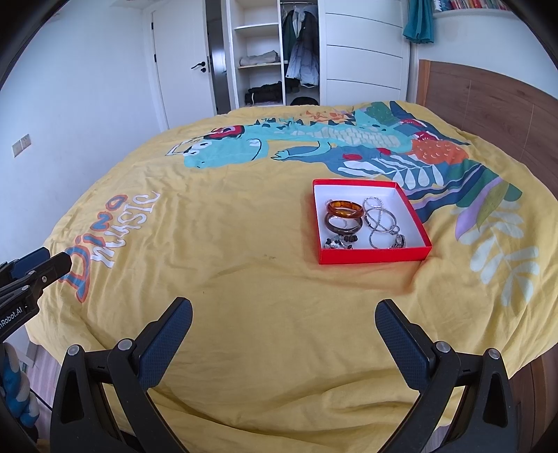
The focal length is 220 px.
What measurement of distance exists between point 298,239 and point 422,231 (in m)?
0.237

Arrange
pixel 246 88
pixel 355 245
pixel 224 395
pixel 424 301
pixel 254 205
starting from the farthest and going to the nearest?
pixel 246 88 > pixel 254 205 > pixel 355 245 > pixel 424 301 > pixel 224 395

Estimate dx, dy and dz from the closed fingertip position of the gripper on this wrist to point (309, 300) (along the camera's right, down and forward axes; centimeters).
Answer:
(3.6, 5.2, 16.6)

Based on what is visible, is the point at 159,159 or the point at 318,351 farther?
the point at 159,159

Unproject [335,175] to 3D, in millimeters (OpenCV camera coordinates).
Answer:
(135, -164, 536)

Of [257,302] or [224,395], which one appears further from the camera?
[257,302]

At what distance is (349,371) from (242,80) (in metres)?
1.987

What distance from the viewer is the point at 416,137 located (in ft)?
2.263

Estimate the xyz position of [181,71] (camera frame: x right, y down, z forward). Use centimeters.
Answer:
(-101.6, -165.2, 148.3)

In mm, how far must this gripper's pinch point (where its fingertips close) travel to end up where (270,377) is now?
164

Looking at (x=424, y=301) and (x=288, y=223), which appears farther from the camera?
(x=288, y=223)

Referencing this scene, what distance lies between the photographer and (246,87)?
1565 millimetres

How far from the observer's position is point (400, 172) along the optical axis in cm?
54.2

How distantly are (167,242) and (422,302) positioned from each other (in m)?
0.476

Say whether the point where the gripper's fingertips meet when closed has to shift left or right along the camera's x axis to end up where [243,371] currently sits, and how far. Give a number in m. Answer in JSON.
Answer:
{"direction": "left", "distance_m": 0.050}

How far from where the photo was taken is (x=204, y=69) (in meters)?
1.411

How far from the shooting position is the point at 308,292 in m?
0.304

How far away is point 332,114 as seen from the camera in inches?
40.19

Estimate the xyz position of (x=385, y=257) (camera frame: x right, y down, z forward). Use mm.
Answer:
(169, 32, 328)

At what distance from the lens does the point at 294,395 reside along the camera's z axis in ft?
0.675

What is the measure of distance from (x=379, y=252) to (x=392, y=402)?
0.744 ft

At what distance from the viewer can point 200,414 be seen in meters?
0.184

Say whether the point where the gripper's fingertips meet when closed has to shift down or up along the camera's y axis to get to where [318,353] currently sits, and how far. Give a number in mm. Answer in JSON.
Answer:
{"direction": "down", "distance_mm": 109}

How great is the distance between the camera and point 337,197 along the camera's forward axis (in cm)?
47.0

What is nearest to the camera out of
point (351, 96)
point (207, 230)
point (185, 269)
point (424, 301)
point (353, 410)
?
point (353, 410)

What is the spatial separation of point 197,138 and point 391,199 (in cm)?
88.4

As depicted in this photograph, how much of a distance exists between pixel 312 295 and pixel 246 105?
1.849 meters
